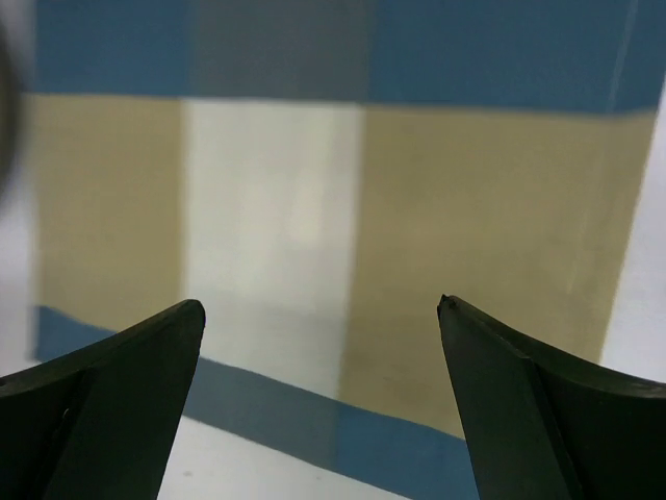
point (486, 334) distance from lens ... 10.3 centimeters
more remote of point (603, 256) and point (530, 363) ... point (603, 256)
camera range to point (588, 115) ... 21.6 centimeters
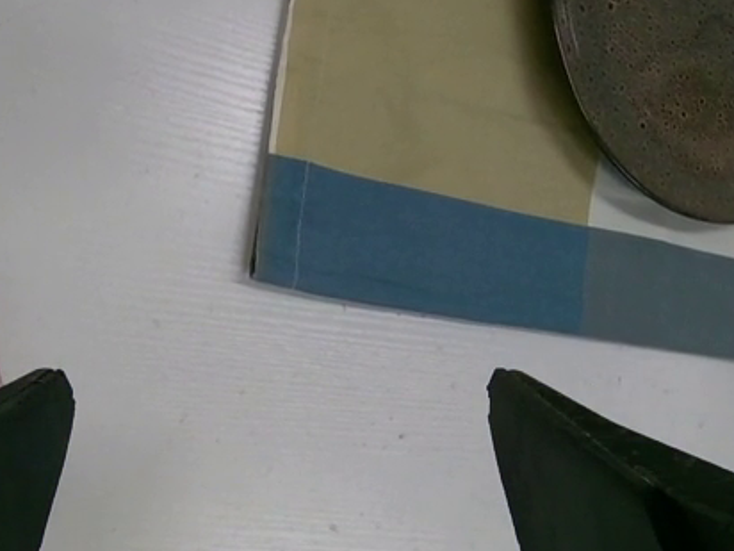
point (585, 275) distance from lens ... 38.7 centimeters
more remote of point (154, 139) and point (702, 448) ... point (702, 448)
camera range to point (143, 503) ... 30.4 centimeters
